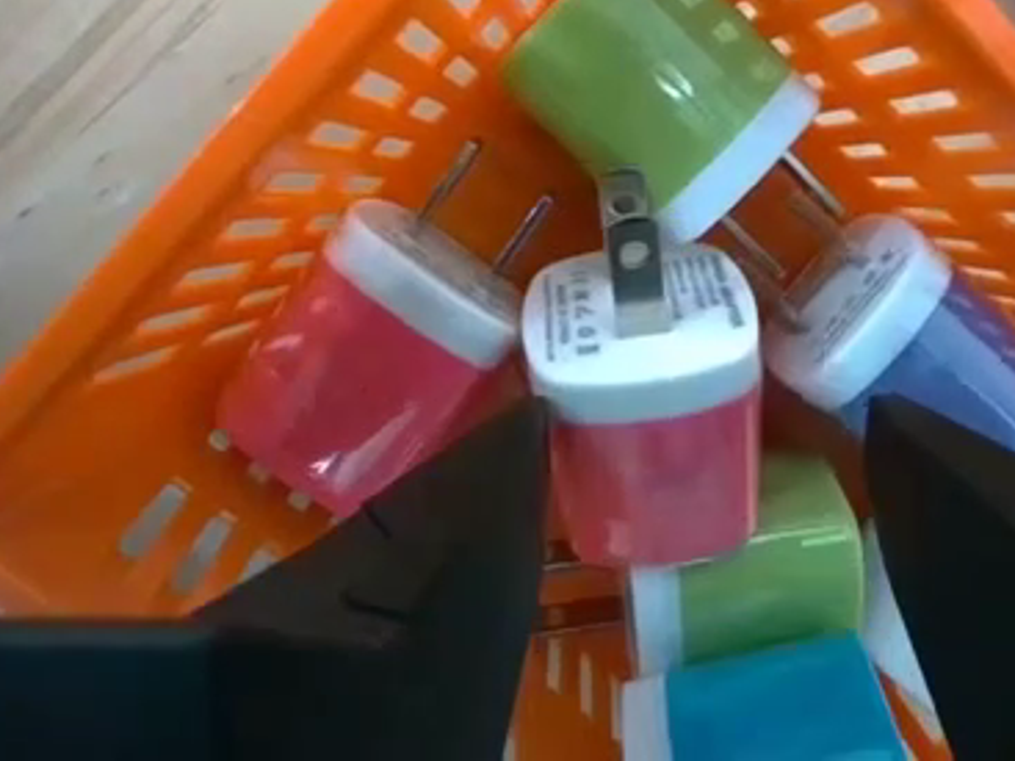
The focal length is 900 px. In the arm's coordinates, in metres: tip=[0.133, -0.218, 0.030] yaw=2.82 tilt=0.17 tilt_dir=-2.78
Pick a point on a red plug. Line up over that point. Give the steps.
Red plug: pixel (640, 416)
Going straight down, the gripper lands at: (715, 427)
Gap right in the image ~ -0.011 m
Gap up in the image ~ 0.009 m
Image right, in the arm's axes = (cos(yaw), sin(yaw)) = (cos(2.82), sin(2.82)) = (-0.949, 0.316)
Image up, in the arm's axes = (-sin(yaw), cos(yaw)) = (-0.316, -0.949)
Move = gap right * image right + gap up * image up = -0.011 * (-0.949, 0.316) + 0.009 * (-0.316, -0.949) = (0.008, -0.012) m
Goal = tip + move = (0.133, -0.218) + (0.008, -0.012) = (0.141, -0.230) m
Distance to move = sqrt(0.008**2 + (-0.012)**2) = 0.014 m
Lined up before moving (within 0.02 m)? 0.014 < 0.02, so yes
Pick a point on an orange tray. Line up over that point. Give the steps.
Orange tray: pixel (159, 457)
Going straight down, the gripper lands at: (715, 427)
Gap right in the image ~ -0.066 m
Gap up in the image ~ -0.002 m
Image right, in the arm's axes = (cos(yaw), sin(yaw)) = (cos(2.82), sin(2.82)) = (-0.949, 0.316)
Image up, in the arm's axes = (-sin(yaw), cos(yaw)) = (-0.316, -0.949)
Move = gap right * image right + gap up * image up = -0.066 * (-0.949, 0.316) + (-0.002) * (-0.316, -0.949) = (0.063, -0.019) m
Goal = tip + move = (0.133, -0.218) + (0.063, -0.019) = (0.196, -0.237) m
Distance to move = sqrt(0.063**2 + (-0.019)**2) = 0.066 m
Lined up before moving (within 0.02 m)? 0.066 >= 0.02, so no
